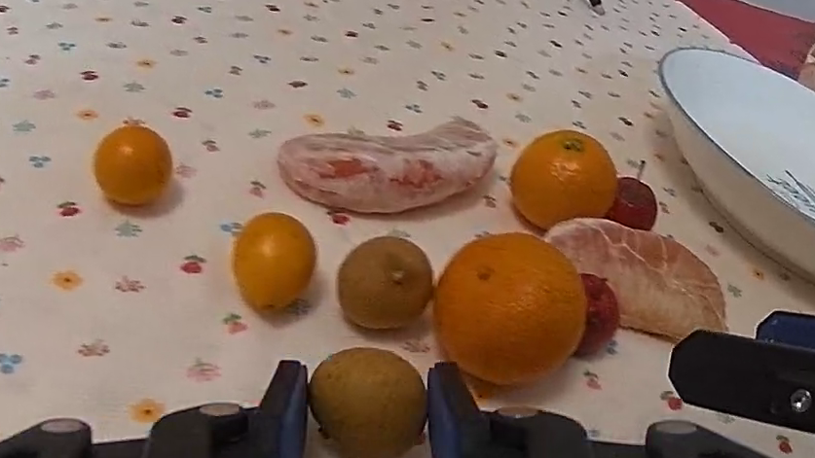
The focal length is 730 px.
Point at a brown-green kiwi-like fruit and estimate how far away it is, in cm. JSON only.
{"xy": [365, 394], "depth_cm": 14.7}
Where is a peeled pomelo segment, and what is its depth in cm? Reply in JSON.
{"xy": [668, 294], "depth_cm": 23.3}
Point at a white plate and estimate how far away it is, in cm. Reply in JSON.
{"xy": [803, 179], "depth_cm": 36.6}
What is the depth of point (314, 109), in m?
0.296
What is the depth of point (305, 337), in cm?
19.8
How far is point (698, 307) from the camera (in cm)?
23.3
